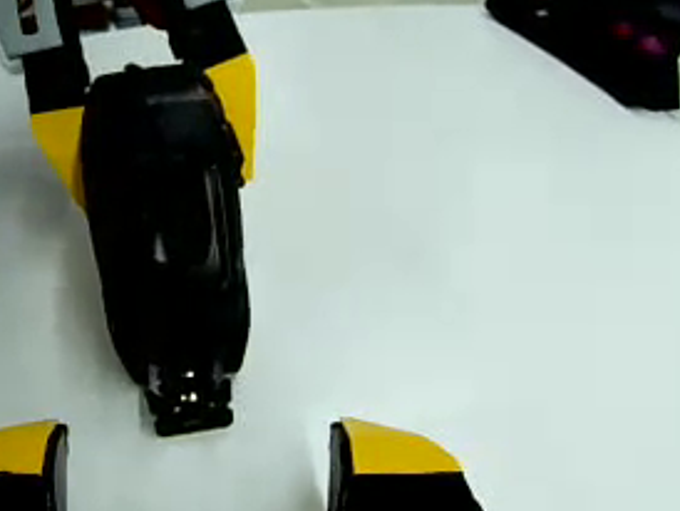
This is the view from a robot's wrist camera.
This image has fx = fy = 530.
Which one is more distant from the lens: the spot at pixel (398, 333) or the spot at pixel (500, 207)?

The spot at pixel (500, 207)

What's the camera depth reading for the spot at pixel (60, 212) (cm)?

Roughly 22.3 cm

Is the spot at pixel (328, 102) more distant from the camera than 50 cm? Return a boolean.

False

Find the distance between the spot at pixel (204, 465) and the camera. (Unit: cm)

Roughly 14.7 cm

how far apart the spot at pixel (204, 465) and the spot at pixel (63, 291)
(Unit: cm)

Roughly 9.5 cm

